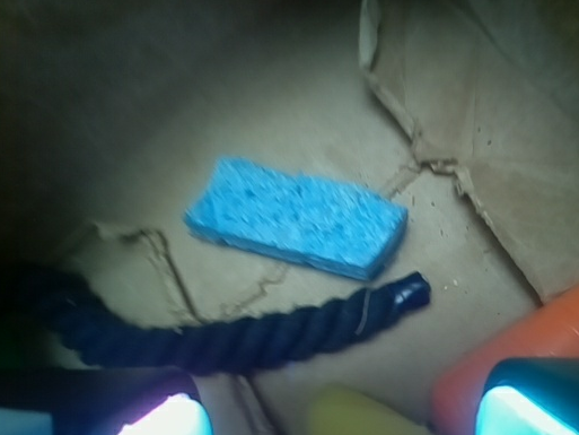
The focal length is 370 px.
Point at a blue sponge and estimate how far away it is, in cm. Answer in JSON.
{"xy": [319, 223], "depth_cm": 11.9}
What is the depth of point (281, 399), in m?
0.13
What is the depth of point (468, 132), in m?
0.14
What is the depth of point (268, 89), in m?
0.14
